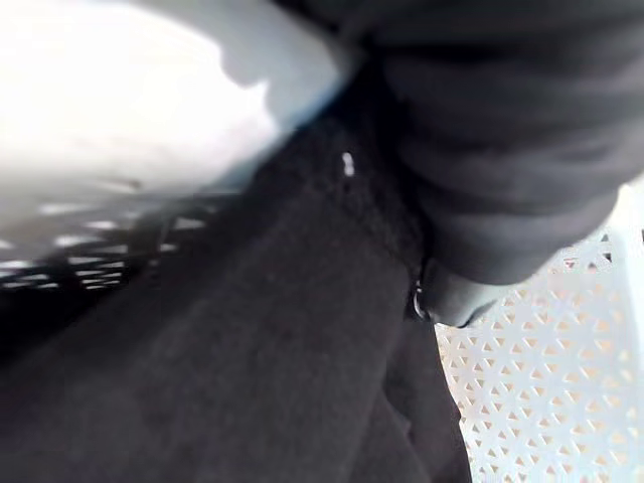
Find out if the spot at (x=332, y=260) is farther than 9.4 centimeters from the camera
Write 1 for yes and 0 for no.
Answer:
0
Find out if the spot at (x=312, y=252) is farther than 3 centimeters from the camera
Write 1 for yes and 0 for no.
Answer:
1
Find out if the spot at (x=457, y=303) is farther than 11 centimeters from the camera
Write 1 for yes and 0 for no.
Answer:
0
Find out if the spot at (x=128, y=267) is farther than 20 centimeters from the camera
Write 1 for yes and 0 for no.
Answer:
0
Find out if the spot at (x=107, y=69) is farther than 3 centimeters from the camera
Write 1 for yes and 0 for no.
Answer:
1
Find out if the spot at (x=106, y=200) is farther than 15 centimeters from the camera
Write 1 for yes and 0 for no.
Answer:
0
